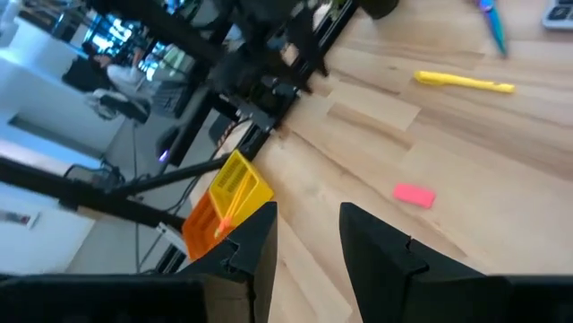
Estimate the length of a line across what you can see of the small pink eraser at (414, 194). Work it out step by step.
Real size: about 5.0 cm
Edge pixels: (395, 189), (433, 200)
Size in pixels = sqrt((433 - 395)^2 + (200 - 189)^2) = 40 px
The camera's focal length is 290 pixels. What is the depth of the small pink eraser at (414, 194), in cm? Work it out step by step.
Distance = focal length * real size / size in pixels = 290 * 5.0 / 40 = 36.2 cm
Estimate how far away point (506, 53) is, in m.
0.36
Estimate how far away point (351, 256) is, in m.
0.09
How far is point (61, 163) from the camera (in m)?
4.93
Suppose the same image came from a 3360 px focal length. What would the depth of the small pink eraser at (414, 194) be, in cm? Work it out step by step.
Distance = focal length * real size / size in pixels = 3360 * 5.0 / 40 = 420.0 cm
